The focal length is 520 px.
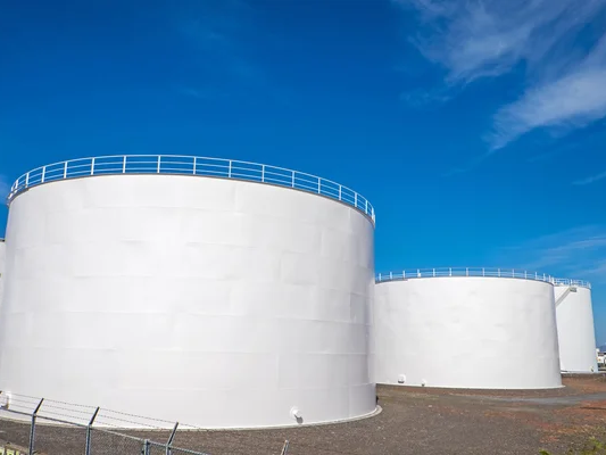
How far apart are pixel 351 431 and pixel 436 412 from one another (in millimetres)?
6143

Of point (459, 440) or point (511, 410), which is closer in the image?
point (459, 440)

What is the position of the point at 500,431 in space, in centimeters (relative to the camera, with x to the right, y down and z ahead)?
(599, 619, 1602)

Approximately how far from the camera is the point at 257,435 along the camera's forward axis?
45.5ft

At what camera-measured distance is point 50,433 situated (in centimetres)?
1293

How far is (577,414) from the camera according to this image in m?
20.0

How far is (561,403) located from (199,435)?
1767 centimetres

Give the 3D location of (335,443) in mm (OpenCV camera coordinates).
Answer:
(833, 5459, 13271)

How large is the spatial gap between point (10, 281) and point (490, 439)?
50.8 feet

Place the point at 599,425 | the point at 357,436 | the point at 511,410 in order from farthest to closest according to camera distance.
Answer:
the point at 511,410
the point at 599,425
the point at 357,436

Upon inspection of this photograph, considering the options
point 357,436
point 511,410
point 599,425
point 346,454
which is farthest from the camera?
point 511,410

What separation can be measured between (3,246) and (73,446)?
1204 cm

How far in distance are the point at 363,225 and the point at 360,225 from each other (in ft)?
0.76

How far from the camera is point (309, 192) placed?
17.1 metres

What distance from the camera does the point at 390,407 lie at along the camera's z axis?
2071cm

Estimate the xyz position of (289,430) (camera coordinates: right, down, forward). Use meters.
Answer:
(-0.39, 5.71, 14.69)

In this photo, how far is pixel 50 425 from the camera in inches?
551

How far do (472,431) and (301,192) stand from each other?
29.4ft

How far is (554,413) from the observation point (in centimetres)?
2021

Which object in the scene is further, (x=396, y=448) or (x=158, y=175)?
(x=158, y=175)

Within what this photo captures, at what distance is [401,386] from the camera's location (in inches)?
1195

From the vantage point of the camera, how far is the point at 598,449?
1309 centimetres

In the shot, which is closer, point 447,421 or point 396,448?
point 396,448
